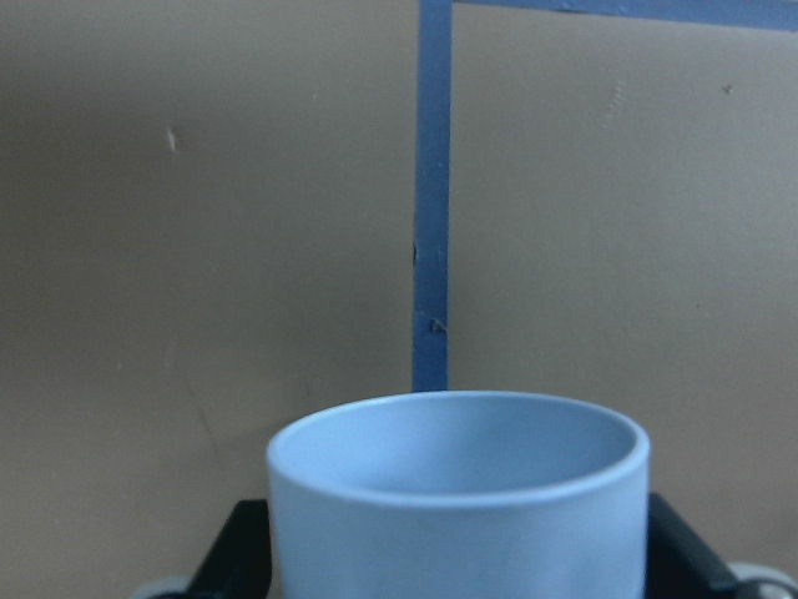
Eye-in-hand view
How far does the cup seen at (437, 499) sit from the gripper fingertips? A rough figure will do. 0.06 m.
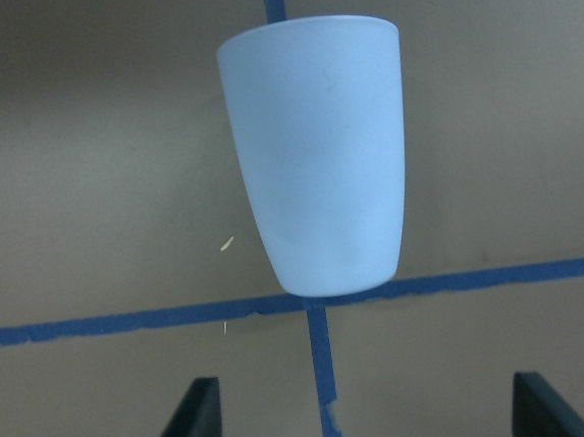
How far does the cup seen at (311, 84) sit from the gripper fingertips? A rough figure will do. 0.11 m.
